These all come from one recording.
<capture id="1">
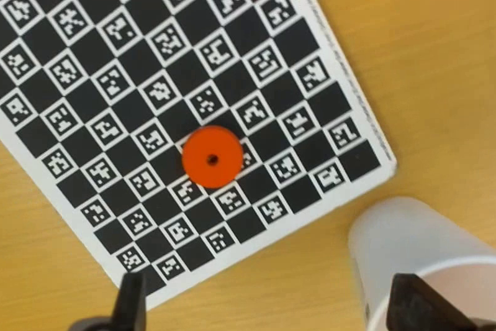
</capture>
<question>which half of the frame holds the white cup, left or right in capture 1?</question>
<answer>Right</answer>
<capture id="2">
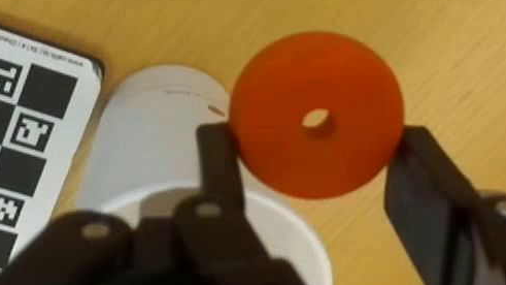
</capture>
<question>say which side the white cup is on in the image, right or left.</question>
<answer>Left</answer>
